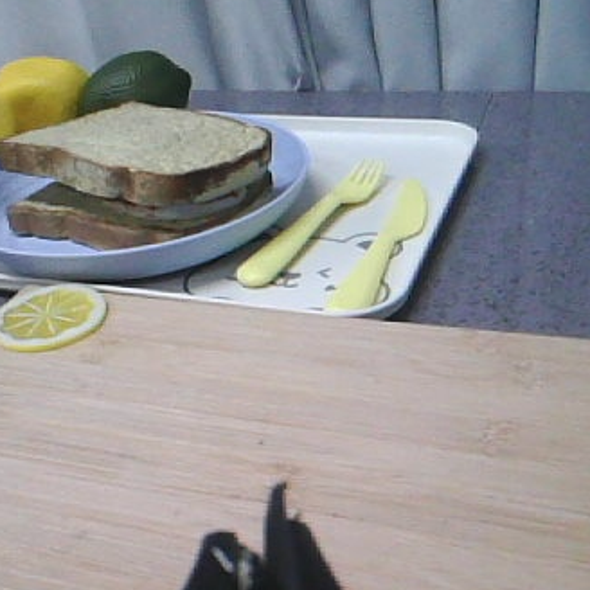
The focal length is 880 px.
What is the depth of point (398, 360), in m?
0.39
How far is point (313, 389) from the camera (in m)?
0.38
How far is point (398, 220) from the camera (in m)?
0.52
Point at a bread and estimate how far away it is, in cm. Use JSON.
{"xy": [137, 153], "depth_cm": 49.7}
